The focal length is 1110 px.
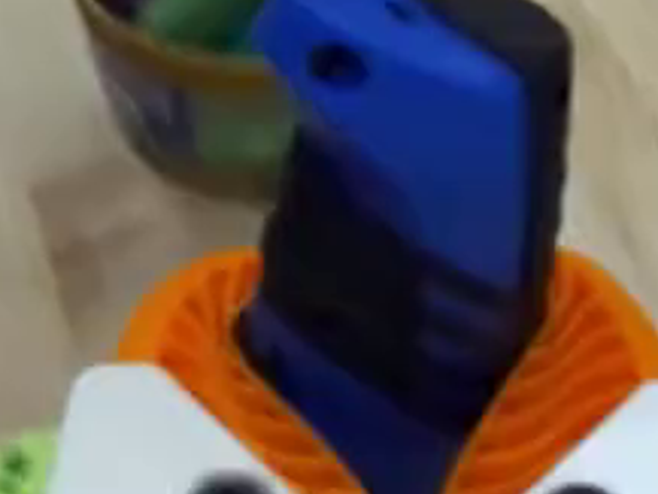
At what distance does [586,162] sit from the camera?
0.495 m

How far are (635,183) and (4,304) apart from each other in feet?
0.900

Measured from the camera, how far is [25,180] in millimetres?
479

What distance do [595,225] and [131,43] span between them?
0.213 meters

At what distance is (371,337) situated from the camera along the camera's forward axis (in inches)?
6.45

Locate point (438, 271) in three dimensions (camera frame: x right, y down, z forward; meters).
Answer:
(0.016, 0.003, 0.157)

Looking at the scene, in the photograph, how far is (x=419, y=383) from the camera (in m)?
0.163

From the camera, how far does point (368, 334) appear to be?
16.4 centimetres

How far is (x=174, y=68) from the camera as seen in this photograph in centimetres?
40.0

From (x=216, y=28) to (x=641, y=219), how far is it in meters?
0.200

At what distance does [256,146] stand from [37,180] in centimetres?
10.3

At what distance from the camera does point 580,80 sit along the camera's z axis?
520 millimetres

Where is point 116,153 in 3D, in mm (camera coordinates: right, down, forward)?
(-93, -41, 489)

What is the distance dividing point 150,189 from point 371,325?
0.330 m

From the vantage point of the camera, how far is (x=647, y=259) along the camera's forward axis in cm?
47.2

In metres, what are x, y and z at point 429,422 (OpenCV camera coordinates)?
(0.015, 0.026, 0.164)

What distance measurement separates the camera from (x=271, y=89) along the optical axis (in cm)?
40.3
